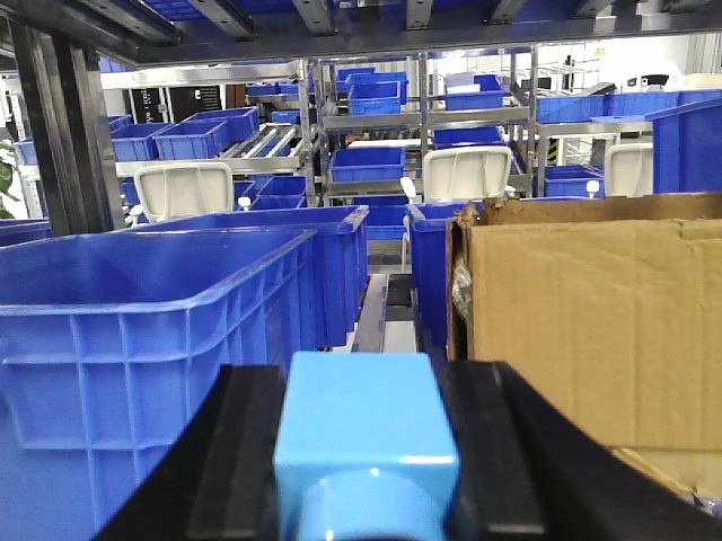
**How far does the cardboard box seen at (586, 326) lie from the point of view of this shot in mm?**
It's about 381 mm away.

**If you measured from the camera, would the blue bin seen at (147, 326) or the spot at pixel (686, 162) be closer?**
The nearer one is the blue bin seen at (147, 326).

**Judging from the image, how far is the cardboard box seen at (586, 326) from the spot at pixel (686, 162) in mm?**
About 711 mm apart.

